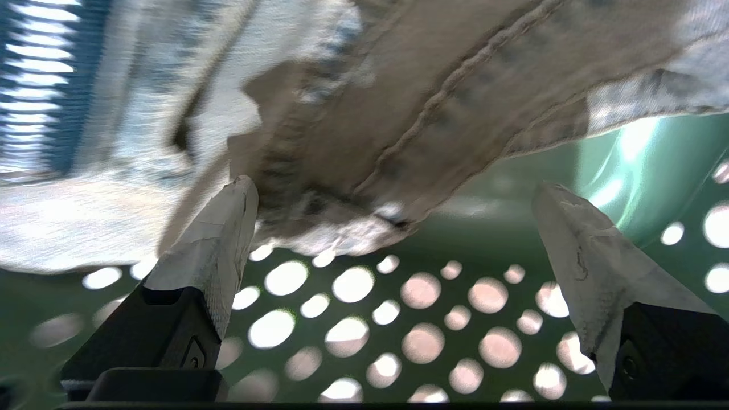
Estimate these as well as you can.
Question: the depth at the surface at <646, 227>? Round it.
Answer: The camera's distance to the surface at <646, 227> comes out to 18 cm.

Question: Give the depth of the surface at <634, 201> relative to the camera. Round it.
Answer: Looking through the camera, the surface at <634, 201> is about 18 cm away.

Question: How far away does the surface at <632, 210> sit from the point where this was shot? Round it.
Answer: The surface at <632, 210> lies at roughly 18 cm from the camera.

Question: Estimate the camera's range to the surface at <626, 205>. Round it.
Answer: The surface at <626, 205> is at a depth of 18 cm.

